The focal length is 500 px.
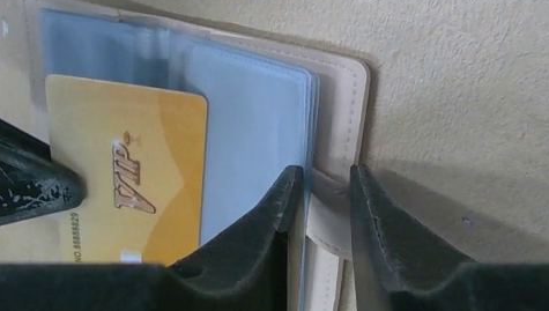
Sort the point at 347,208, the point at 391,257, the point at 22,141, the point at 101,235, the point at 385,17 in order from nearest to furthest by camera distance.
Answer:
1. the point at 391,257
2. the point at 385,17
3. the point at 347,208
4. the point at 22,141
5. the point at 101,235

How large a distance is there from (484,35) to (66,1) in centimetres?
16.3

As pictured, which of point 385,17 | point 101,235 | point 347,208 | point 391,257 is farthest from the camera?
point 101,235

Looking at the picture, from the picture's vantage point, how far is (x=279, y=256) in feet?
0.283

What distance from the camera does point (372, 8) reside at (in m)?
0.137

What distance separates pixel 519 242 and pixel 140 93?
129mm

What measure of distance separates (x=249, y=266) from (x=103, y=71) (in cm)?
14.5

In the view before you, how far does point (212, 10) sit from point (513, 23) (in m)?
0.098

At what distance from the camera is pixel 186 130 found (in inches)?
7.08

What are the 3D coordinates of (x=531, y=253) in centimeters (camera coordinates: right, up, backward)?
(7.0, -2.7, -13.1)

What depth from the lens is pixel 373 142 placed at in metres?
0.149

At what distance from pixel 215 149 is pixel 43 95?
0.364ft

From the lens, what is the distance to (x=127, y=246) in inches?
8.08

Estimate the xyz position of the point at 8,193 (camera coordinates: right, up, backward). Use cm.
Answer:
(-8.8, -1.2, -17.9)

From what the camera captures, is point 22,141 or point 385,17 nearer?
point 385,17

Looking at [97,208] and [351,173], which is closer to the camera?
[351,173]

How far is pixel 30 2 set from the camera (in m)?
0.228

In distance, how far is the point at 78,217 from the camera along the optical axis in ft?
0.662

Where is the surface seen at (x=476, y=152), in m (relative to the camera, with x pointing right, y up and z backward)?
(0.055, 0.001, -0.131)

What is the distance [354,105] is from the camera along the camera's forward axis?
147 mm

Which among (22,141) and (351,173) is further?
(22,141)

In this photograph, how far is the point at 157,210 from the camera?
19.6cm
